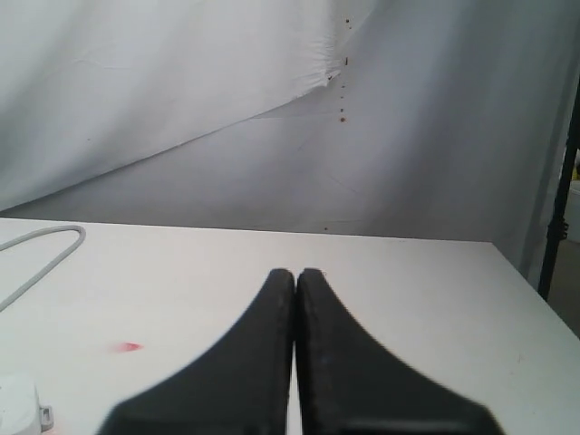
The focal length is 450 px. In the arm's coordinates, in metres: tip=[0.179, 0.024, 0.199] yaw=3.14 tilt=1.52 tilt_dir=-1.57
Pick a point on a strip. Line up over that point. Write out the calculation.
Strip: at (20, 409)
Going straight down, the gripper lands: below the image
Error right in the image ≈ -0.187 m
Error up in the image ≈ 0.146 m
Image right, in the arm's axes = (cos(yaw), sin(yaw)) = (cos(3.14), sin(3.14)) = (-1.000, 0.002)
Image up, in the arm's axes = (-sin(yaw), cos(yaw)) = (-0.002, -1.000)
Move = error right · image right + error up · image up = -0.187 · (-1.000, 0.002) + 0.146 · (-0.002, -1.000) = (0.187, -0.146) m
New position = tip + move = (0.179, 0.024) + (0.187, -0.146) = (0.366, -0.122) m
Distance to move = √(0.187² + (-0.146)²) = 0.237 m
Already lined up (within 0.02 m)? 0.237 ≥ 0.02, so no
